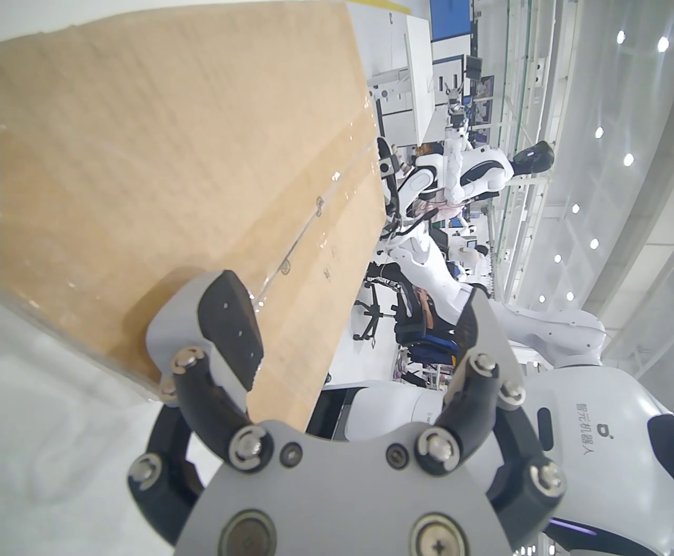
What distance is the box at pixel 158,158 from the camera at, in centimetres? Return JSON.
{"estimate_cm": 8.7}

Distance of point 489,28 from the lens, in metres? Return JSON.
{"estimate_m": 4.400}

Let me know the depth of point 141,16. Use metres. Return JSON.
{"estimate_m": 0.076}

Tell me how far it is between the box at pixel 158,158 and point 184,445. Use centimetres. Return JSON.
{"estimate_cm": 9.7}

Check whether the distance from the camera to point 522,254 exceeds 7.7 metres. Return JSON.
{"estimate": false}

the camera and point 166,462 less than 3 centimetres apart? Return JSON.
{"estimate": false}

